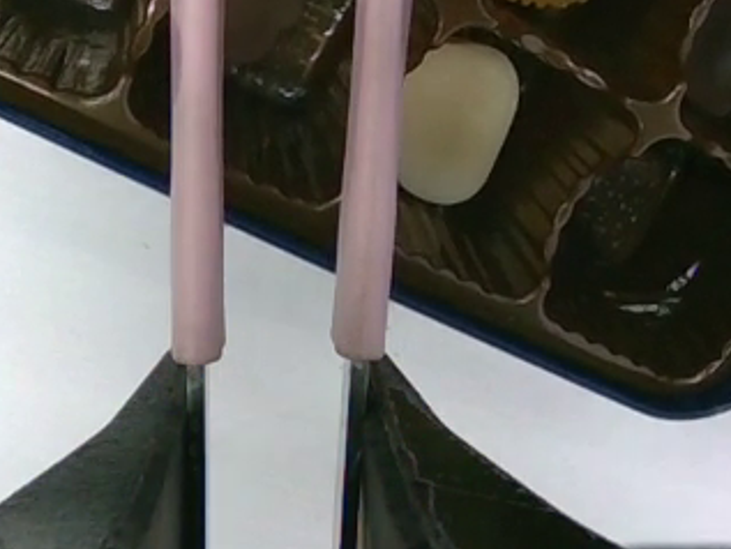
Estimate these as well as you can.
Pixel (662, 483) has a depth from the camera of 11.3 inches.
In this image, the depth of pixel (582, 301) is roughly 8.3 inches.
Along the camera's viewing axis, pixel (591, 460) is 10.9 inches out.
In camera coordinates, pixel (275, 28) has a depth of 7.5 inches.
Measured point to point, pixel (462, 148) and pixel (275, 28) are 1.8 inches apart.
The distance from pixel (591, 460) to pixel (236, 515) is 3.8 inches.
